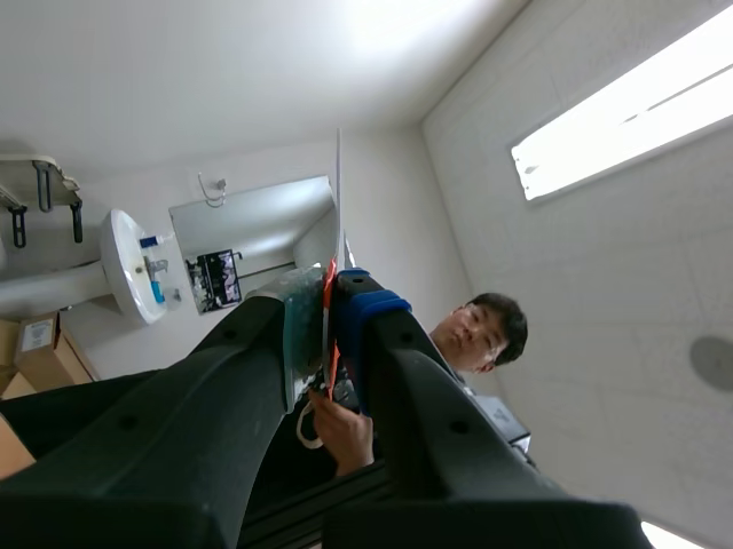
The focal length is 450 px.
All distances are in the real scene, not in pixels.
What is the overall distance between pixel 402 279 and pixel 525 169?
936 millimetres

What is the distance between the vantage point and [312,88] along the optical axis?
1909 mm

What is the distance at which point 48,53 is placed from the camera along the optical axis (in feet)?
4.251

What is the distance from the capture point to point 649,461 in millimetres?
1740

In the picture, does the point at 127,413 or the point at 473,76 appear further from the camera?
the point at 473,76

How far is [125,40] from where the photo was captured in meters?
1.335

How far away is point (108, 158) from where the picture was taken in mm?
2019

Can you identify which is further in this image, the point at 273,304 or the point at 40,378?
the point at 40,378

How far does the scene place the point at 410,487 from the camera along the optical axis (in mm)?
72

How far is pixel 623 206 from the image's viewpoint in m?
1.517

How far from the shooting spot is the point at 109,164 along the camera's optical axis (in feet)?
6.811

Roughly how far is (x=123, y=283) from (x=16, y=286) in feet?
1.522

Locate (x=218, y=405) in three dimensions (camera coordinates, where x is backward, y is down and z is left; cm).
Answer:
(-7.4, 2.2, 2.6)

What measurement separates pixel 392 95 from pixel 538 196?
2.833ft

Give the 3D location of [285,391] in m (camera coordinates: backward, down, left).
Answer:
(-0.101, 0.027, 0.020)

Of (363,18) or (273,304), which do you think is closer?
(273,304)

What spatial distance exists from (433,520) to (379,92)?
2237 millimetres
